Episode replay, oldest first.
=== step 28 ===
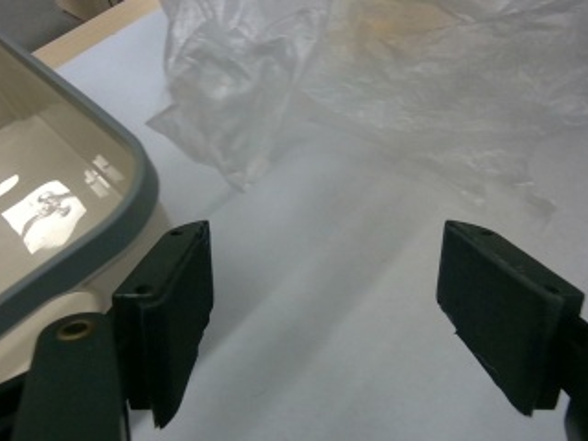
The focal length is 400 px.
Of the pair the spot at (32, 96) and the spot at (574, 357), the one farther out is the spot at (32, 96).
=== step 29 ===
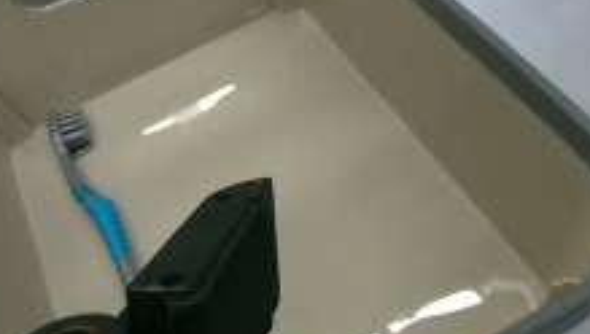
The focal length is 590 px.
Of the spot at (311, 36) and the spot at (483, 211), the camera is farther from the spot at (311, 36).
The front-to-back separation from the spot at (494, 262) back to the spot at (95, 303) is 3.7 cm.
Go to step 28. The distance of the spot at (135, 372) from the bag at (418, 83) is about 29.7 cm.
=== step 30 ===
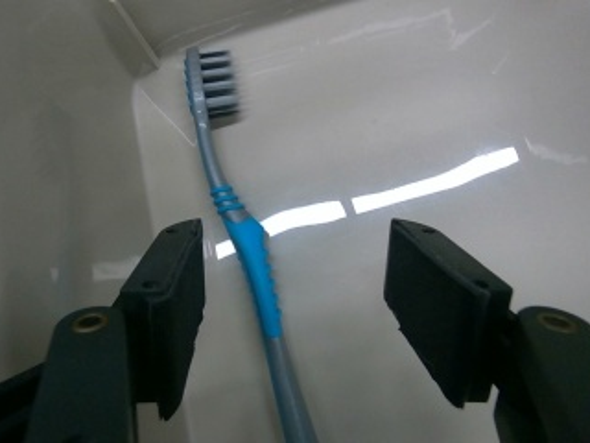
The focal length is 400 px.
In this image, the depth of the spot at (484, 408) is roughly 11.9 cm.
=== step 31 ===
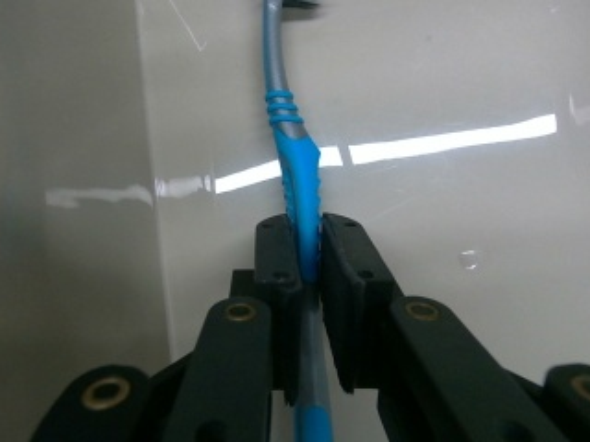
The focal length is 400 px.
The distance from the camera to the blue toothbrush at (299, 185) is 8.9 cm.
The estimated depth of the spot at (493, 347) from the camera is 11.6 cm.
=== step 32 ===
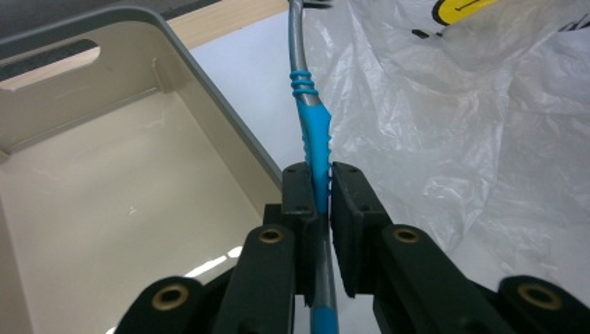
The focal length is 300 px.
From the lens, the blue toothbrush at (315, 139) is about 8.7 cm away.
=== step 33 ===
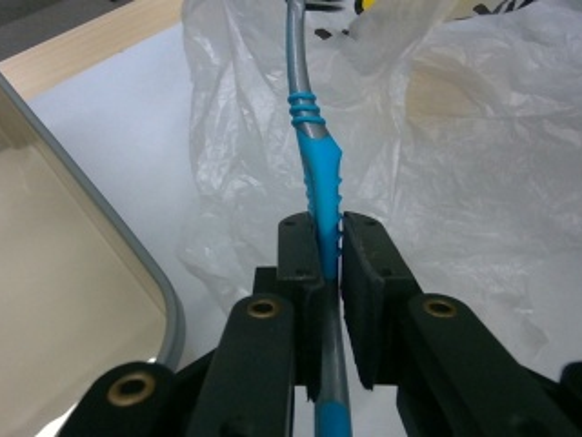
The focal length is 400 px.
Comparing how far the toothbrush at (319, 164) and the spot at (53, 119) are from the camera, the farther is the spot at (53, 119).
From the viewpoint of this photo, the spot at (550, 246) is 27.6 cm away.
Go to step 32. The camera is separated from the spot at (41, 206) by 25.3 cm.
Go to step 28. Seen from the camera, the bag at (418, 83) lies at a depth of 30.5 cm.
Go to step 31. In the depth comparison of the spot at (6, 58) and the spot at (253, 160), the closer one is the spot at (6, 58).
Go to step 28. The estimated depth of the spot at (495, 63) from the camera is 30.2 cm.
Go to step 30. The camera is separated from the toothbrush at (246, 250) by 13.3 cm.
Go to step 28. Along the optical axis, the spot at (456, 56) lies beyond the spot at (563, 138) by 5.0 cm.
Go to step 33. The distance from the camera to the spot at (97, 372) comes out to 22.7 cm.
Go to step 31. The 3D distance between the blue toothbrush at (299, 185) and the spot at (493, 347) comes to 7.6 cm.
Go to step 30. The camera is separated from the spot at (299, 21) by 15.8 cm.
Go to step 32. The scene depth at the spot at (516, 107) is 31.9 cm.
